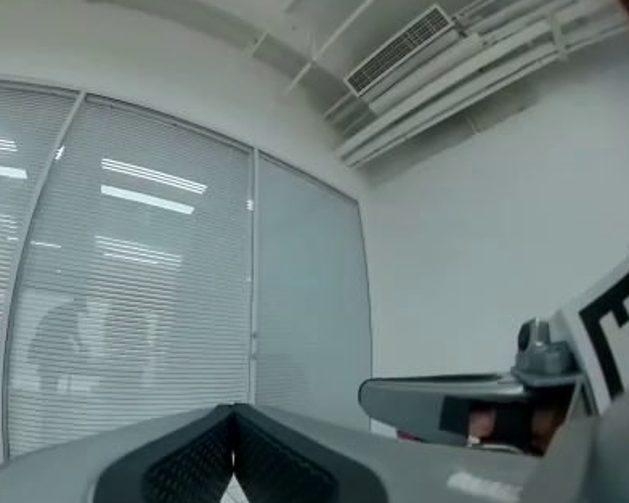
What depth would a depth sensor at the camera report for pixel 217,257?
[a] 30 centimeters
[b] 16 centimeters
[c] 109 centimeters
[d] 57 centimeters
[c] 109 centimeters
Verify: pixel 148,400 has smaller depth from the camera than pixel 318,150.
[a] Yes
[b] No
[a] Yes
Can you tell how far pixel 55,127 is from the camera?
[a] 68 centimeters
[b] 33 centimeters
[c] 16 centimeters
[a] 68 centimeters
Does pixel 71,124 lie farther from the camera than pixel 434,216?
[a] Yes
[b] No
[b] No
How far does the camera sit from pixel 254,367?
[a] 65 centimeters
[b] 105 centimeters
[b] 105 centimeters
